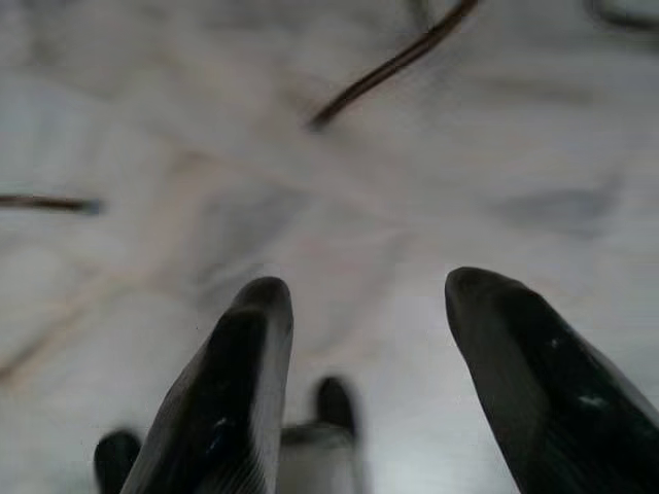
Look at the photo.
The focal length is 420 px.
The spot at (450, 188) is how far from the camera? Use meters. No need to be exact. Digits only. 0.77
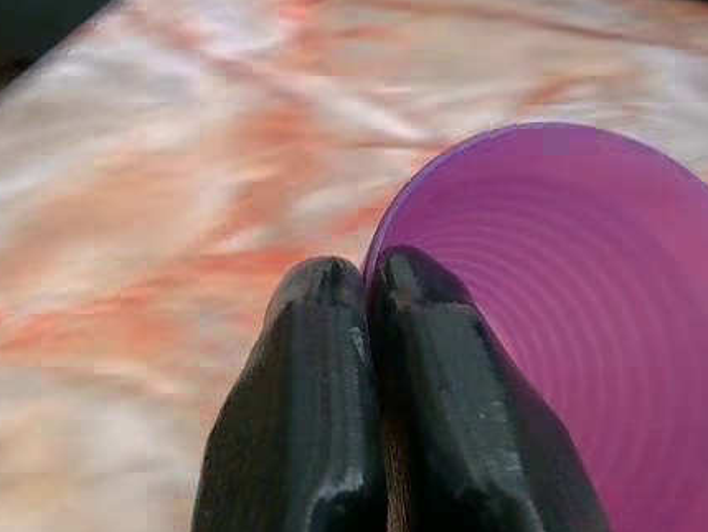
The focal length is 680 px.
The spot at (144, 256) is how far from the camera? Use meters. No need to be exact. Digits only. 0.30
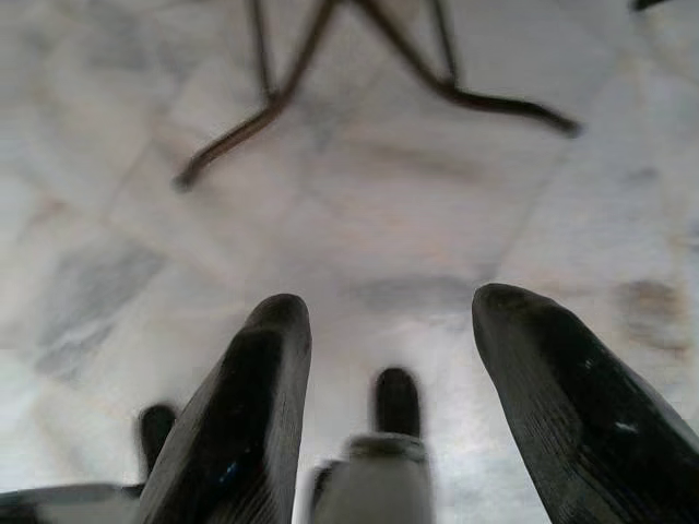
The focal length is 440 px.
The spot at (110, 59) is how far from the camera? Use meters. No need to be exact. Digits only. 0.84
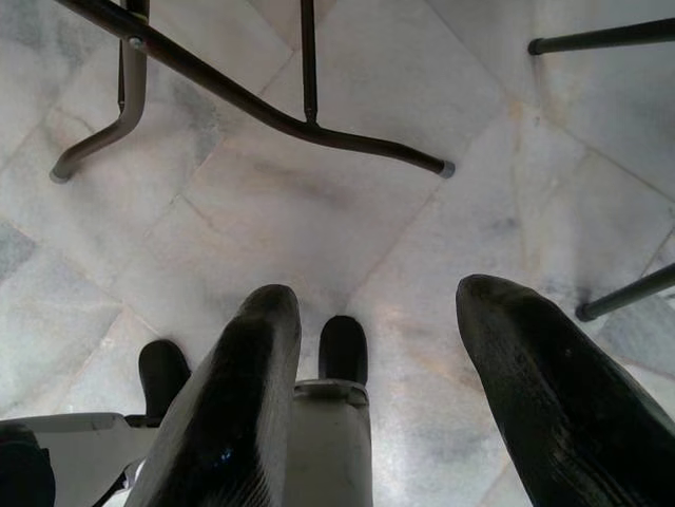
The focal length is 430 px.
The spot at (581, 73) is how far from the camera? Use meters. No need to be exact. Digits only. 0.69
